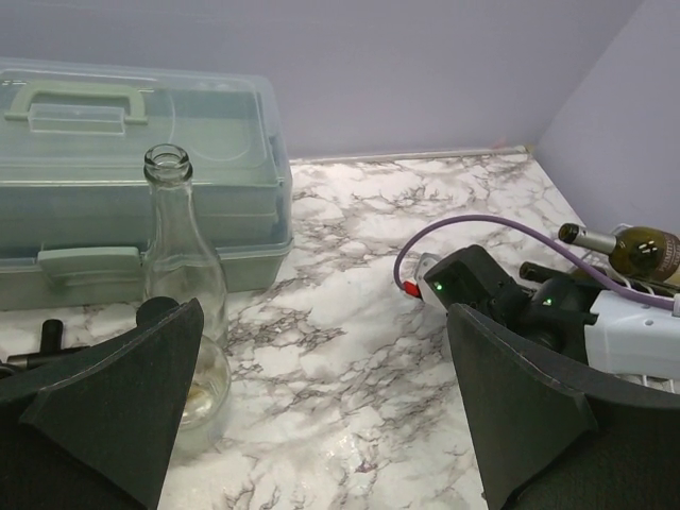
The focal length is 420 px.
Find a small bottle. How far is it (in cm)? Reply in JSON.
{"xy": [643, 252], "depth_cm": 55.7}
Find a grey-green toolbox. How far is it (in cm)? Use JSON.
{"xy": [79, 124], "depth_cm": 39.8}
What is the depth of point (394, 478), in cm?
47.8
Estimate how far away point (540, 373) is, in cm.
8.4
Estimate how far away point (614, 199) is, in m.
0.806
